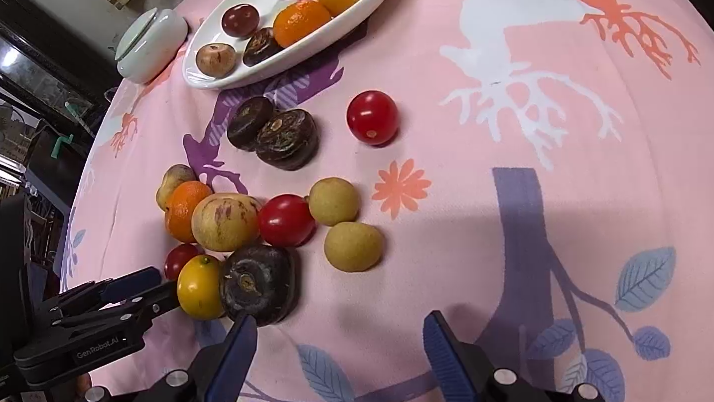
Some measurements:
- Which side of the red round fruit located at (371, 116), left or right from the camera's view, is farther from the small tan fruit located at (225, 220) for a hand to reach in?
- Right
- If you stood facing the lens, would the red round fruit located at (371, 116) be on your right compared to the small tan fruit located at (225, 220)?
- No
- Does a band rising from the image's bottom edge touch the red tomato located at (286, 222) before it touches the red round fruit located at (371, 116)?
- Yes
